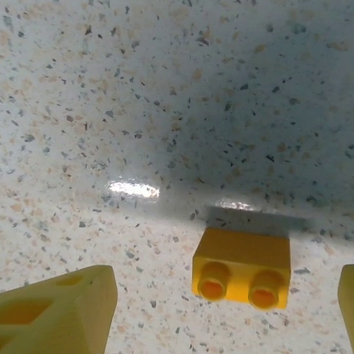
- Find the distance between the single yellow lego seen at column 243, row 268 and the camera. I need it in cm. Digits only.
= 9.9
- The single yellow lego seen at column 243, row 268 width? I need it in cm. Digits only.
= 3.2
